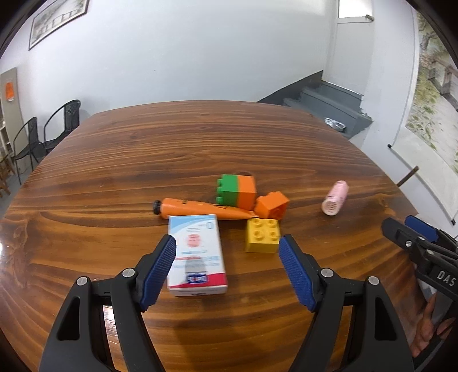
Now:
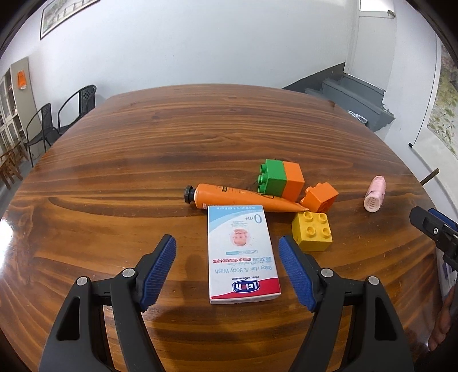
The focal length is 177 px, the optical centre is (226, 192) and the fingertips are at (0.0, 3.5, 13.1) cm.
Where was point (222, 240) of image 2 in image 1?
[178, 242]
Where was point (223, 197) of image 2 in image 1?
[183, 209]
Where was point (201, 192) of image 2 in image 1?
[166, 205]
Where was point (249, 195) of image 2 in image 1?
[205, 206]
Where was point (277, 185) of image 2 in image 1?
[231, 197]
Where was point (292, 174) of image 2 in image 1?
[245, 186]
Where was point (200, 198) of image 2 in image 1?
[164, 210]
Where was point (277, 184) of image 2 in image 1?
[230, 196]
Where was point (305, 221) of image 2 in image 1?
[254, 226]
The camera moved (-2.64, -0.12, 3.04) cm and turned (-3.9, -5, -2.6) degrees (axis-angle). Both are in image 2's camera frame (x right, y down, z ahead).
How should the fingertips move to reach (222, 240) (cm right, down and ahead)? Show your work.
In image 1: (178, 242)
Lens distortion: too large to triangulate
Estimated depth ≈ 11.9 cm
Right of the camera = (x - centre x) * depth / focal length = (222 - 226) * 11.9 / 177 = -0.3 cm
Down from the camera = (y - centre y) * depth / focal length = (240 - 192) * 11.9 / 177 = 3.2 cm
Offset = (right, down, depth) - fingertips = (-0.3, 3.2, 11.9) - (0.0, 3.5, 13.1) = (-0.3, -0.3, -1.2) cm
If I closed now, would that point be between the fingertips? yes
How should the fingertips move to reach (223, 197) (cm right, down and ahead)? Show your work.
In image 1: (183, 209)
Lens distortion: small
With the camera's turn undone = (183, 209) rotated by (3.9, 5, 2.6) degrees = (199, 195)
Parallax in x = 199 - 223 = -24 px
Pixels from centre = 199 - 226 = -27 px
Depth = (focal length * move right - pixels from centre * move ahead) / parallax = (177 * (-2.64) - (-27) * 3.04) / (-24) = (-467.28 - (-82.08)) / (-24) = -385.2 / (-24) = 16.1 cm
Right of the camera = (x - centre x) * depth / focal length = (223 - 226) * 16.1 / 177 = -0.3 cm
Down from the camera = (y - centre y) * depth / focal length = (197 - 192) * 16.1 / 177 = 0.5 cm
Offset = (right, down, depth) - fingertips = (-0.3, 0.5, 16.1) - (0.0, 3.5, 13.1) = (-0.3, -3.0, 3.0) cm
If I closed now, would that point be between the fingertips? no
